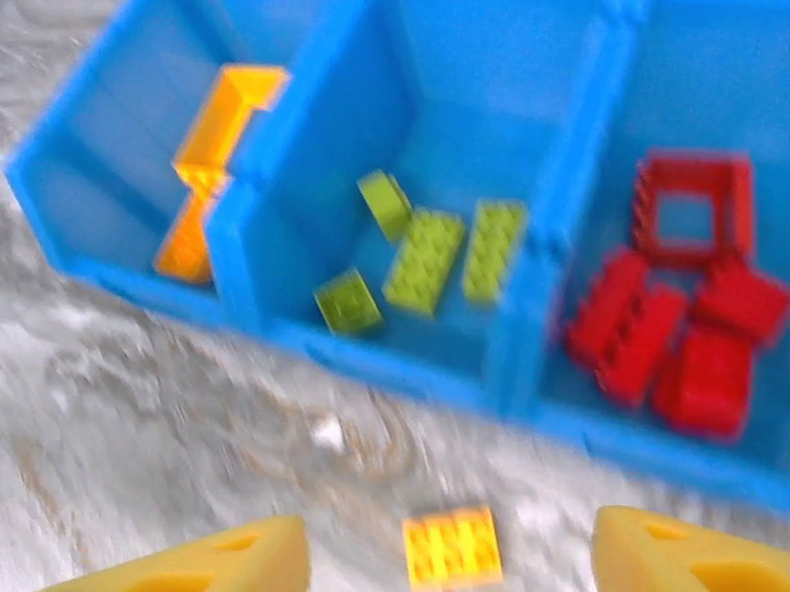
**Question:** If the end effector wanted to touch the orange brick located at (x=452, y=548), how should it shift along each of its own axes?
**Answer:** Right by 0.4 centimetres / down by 14.8 centimetres / forward by 13.5 centimetres

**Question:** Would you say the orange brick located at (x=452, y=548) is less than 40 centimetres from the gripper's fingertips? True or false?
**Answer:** True

